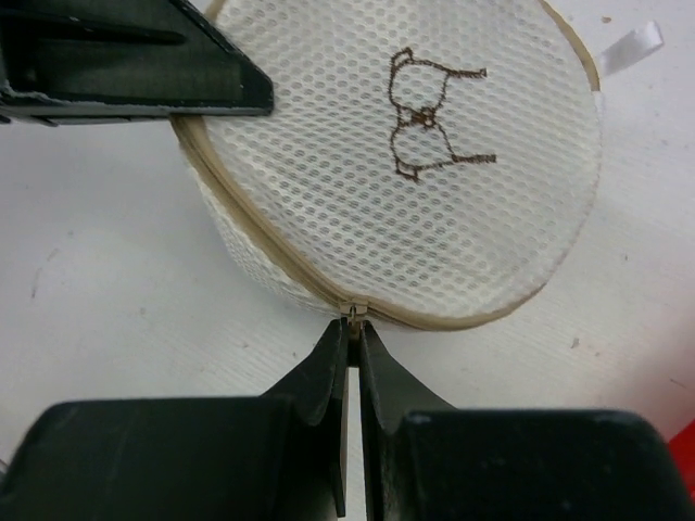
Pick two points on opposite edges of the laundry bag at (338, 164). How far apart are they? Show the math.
Real size ≈ 15.3 cm
Edges: (190, 164), (598, 164)
Apparent size = 598 - 190 = 408 px
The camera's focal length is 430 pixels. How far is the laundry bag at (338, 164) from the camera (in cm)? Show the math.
Depth = focal length × real size / apparent size = 430 × 15.3 / 408 = 16.1 cm
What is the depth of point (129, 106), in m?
0.137
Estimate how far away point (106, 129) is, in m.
0.347
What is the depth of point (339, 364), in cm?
10.4
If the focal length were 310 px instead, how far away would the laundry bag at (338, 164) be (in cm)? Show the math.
Depth = focal length × real size / apparent size = 310 × 15.3 / 408 = 11.6 cm
